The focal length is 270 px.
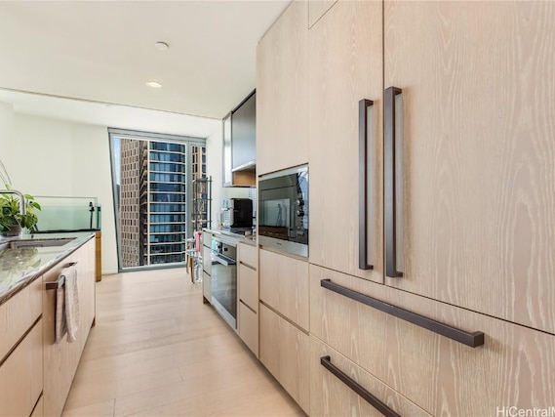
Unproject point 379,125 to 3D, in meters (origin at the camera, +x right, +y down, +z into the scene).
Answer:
(0.39, -0.32, 1.08)

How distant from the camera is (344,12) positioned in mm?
1251

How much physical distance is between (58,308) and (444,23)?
2.02 metres

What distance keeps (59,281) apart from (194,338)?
1498 mm

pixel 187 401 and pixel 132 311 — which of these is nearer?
pixel 187 401

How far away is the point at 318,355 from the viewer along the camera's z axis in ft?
4.72

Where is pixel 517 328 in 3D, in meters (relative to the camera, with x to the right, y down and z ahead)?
(0.61, 0.31, 0.73)

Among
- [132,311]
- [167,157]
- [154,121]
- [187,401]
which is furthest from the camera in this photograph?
[167,157]

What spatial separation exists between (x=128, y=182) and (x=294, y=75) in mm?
4642

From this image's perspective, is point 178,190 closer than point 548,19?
No

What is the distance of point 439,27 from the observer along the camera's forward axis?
2.91ft

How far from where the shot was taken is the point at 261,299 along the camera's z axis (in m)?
2.00

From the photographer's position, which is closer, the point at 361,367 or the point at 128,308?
the point at 361,367

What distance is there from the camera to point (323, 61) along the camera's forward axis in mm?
1395

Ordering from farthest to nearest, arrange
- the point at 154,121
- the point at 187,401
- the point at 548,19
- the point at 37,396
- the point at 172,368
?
the point at 154,121, the point at 172,368, the point at 187,401, the point at 37,396, the point at 548,19

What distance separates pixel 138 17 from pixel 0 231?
6.47 feet

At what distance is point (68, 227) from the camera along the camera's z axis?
4052 mm

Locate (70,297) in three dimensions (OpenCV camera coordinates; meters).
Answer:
(-1.11, 0.47, 1.41)

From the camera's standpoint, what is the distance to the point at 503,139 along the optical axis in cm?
74

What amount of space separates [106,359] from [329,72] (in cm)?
259

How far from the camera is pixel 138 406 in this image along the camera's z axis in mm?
1647

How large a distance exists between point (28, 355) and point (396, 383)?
1.44m

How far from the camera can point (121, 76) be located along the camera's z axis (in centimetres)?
254
